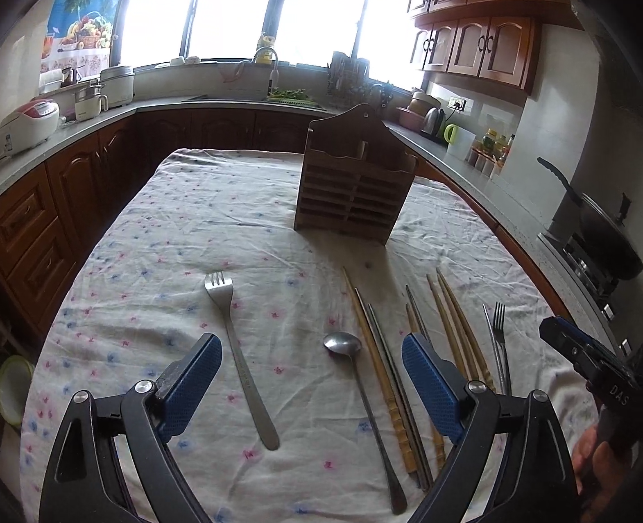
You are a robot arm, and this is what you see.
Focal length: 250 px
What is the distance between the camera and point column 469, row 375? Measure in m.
0.22 metres
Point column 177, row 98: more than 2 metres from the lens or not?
no
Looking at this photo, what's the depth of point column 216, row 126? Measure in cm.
111 centimetres
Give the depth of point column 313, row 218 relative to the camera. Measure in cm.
35 centimetres
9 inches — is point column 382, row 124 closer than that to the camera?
no
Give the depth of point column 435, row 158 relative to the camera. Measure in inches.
33 inches
